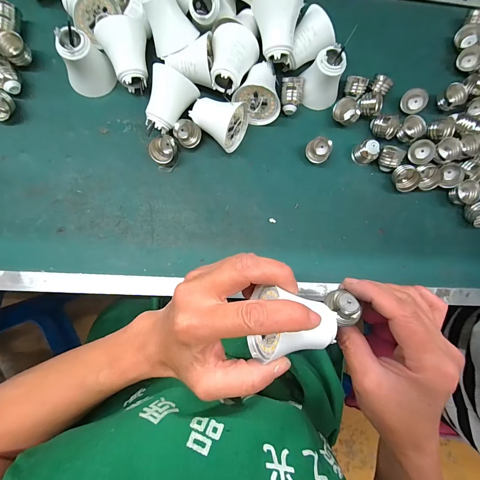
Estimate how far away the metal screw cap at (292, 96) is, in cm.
31.7
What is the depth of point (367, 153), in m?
0.307
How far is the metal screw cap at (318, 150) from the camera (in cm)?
31.7
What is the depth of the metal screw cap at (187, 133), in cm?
30.5
